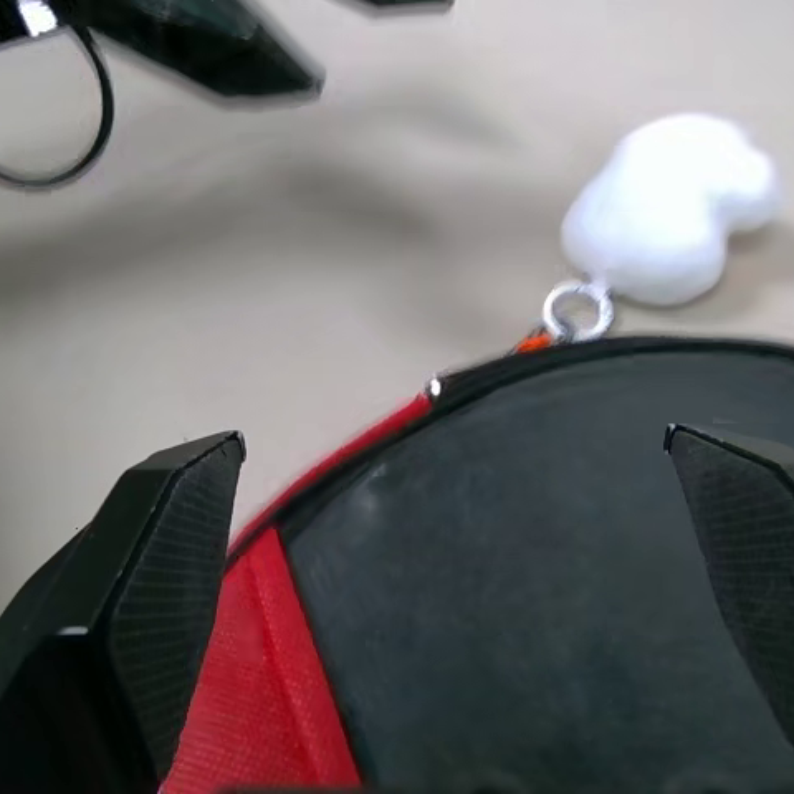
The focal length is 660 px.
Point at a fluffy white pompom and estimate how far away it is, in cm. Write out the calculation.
Location: (683, 182)
Endpoints: (605, 285), (741, 129)
Size in the image = √((741 − 605)² + (285 − 129)²) = 207 px
Actual size ≈ 6.8 cm
Distance from the camera = focal length × actual size ÷ size in the image = 660 × 6.8 ÷ 207 = 21.7 cm
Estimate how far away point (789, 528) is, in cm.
7.3
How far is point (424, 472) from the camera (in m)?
0.169
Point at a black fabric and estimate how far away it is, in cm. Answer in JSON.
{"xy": [515, 619], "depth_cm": 14.3}
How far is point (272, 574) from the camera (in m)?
0.147
